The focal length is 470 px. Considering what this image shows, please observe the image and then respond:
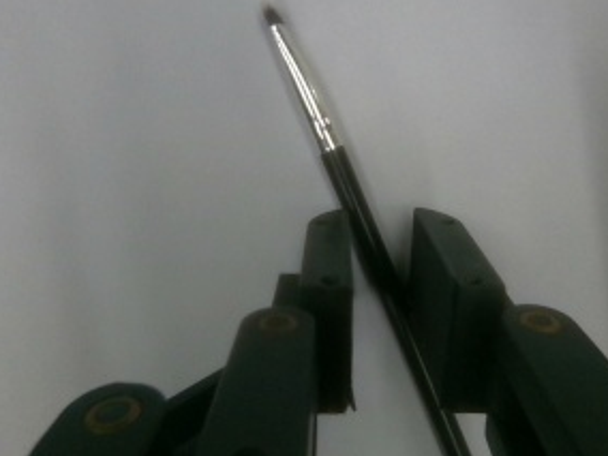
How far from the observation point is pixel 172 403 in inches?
2.47

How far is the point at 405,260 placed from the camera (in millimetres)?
109

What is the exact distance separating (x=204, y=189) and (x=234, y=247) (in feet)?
0.051

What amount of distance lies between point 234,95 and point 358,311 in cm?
6.0

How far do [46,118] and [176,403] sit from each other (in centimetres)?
8.5

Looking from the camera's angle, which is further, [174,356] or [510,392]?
[174,356]

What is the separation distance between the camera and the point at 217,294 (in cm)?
11.6

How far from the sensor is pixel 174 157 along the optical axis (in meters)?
0.114

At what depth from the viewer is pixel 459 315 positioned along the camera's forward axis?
70 mm

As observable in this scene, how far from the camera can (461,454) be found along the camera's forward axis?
11.3cm

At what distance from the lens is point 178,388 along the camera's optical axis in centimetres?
11.9

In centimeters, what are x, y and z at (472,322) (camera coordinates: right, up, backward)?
(2.6, -1.5, -7.0)

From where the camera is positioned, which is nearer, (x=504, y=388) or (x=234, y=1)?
(x=504, y=388)

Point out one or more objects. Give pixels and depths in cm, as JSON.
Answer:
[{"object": "white tabletop", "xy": [46, 123], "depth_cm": 11.5}, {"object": "metal ferrule", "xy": [313, 105], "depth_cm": 11.1}, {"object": "thin black paintbrush", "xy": [356, 202], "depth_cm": 11.1}]

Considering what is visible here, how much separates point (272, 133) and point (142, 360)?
0.065 metres

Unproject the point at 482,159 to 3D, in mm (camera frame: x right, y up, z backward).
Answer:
(43, 17, -109)

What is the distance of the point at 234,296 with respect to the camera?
0.380 ft
